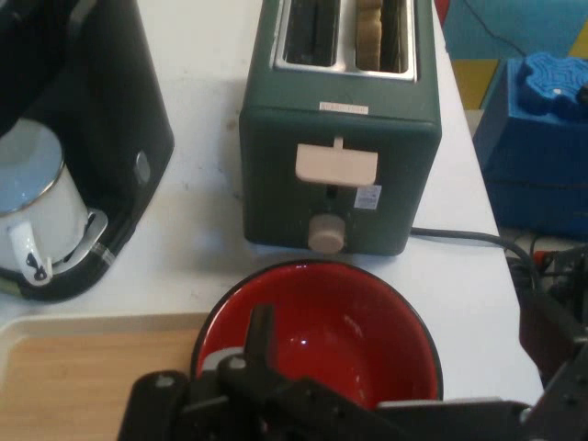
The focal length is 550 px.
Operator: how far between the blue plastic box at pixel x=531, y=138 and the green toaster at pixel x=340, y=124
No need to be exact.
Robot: 28 in
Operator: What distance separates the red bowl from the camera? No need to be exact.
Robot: 16 in
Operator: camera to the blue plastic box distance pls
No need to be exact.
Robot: 37 in
